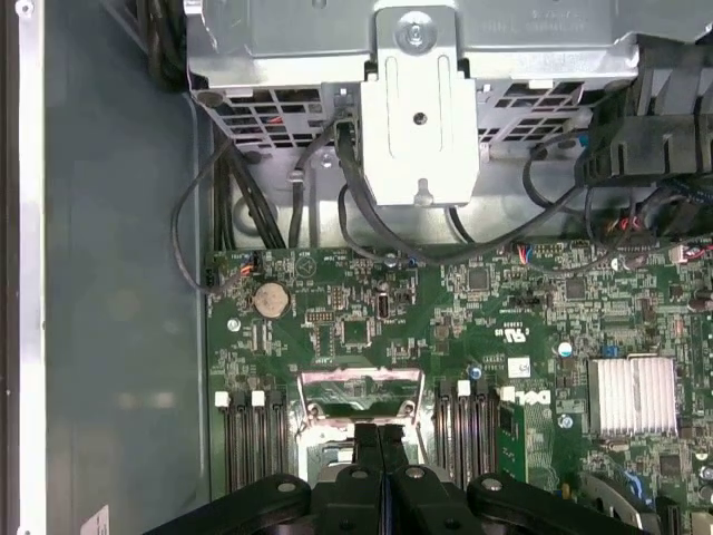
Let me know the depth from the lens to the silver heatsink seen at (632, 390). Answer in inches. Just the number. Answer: 9.9
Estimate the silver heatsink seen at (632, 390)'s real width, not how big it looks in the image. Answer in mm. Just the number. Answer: 47
